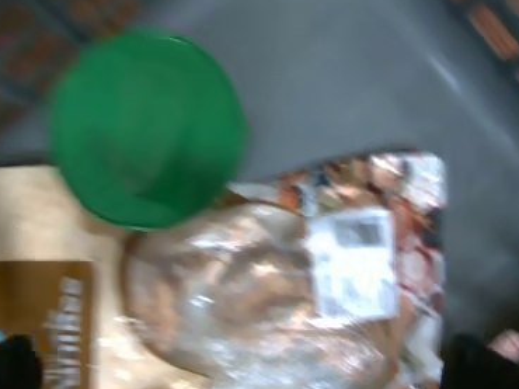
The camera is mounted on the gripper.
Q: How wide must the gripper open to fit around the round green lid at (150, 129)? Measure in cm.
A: 6.3
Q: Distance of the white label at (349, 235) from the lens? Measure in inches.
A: 8.2
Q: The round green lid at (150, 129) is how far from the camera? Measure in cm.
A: 15.0
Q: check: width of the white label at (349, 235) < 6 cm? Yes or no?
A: Yes
